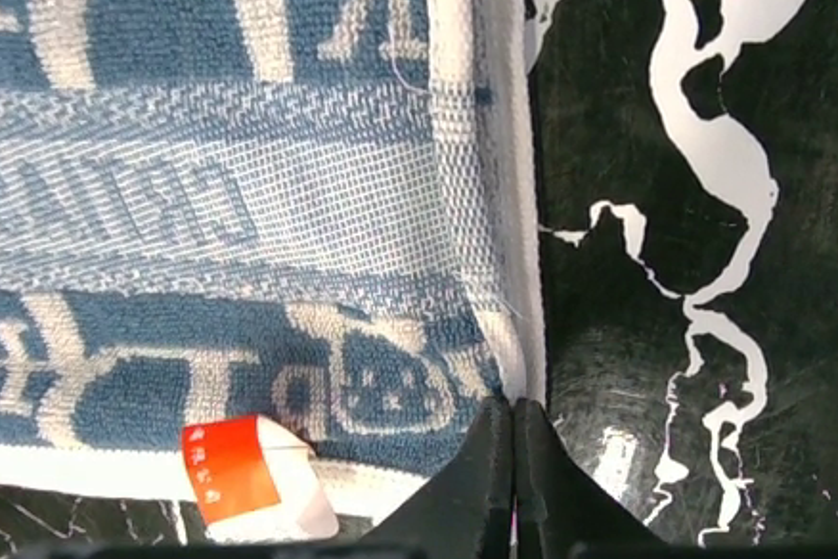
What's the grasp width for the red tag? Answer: 16 mm
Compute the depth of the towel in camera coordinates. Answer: 137 mm
